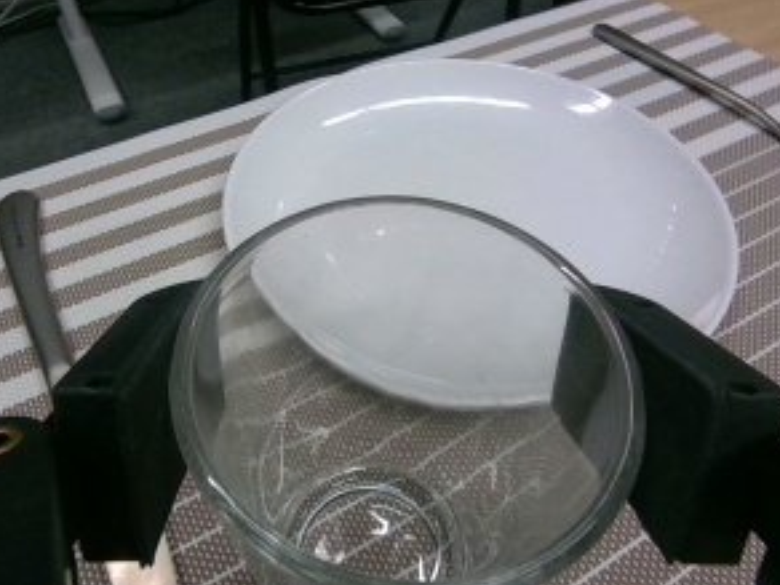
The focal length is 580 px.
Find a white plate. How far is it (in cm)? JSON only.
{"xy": [487, 137], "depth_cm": 27.6}
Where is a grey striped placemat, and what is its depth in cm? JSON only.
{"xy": [129, 196], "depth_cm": 26.4}
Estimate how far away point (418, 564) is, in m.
0.153
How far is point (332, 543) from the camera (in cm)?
16.0
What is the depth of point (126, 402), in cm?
7.0
